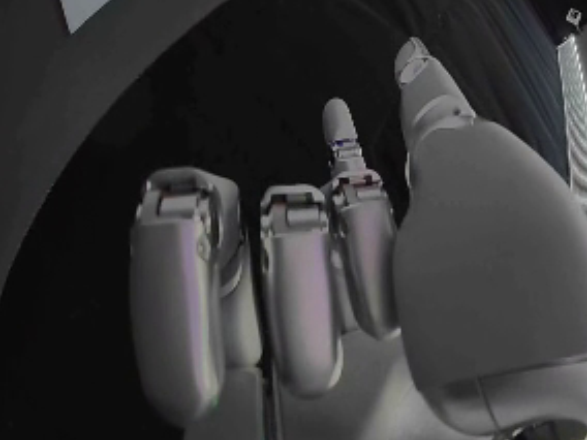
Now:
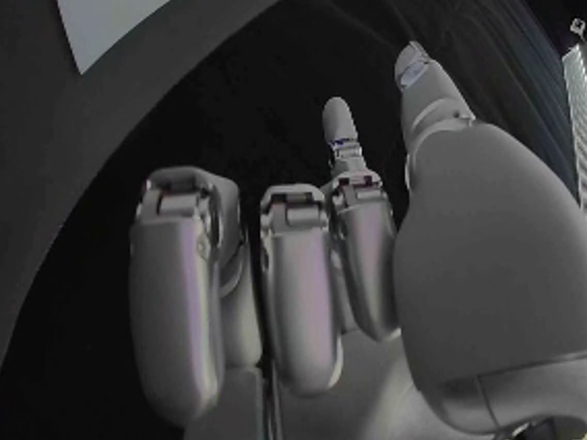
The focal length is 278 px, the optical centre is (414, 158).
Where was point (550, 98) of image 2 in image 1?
[544, 85]
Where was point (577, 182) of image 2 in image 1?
[569, 171]
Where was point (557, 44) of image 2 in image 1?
[552, 33]
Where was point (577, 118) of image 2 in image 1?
[570, 109]
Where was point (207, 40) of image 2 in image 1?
[197, 6]
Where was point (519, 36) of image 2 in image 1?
[515, 22]
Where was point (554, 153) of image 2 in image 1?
[547, 141]
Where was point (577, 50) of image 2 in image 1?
[572, 40]
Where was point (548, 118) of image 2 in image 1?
[542, 106]
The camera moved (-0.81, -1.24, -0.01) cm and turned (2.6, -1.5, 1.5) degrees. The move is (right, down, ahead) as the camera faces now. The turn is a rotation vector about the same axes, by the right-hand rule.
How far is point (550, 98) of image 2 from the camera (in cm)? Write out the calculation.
Same point in image 1: (544, 85)
Lens distortion: too large to triangulate
Estimated depth ≈ 198.1 cm
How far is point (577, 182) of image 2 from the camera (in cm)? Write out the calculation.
Same point in image 1: (569, 171)
Lens distortion: too large to triangulate
Estimated depth ≈ 176.4 cm
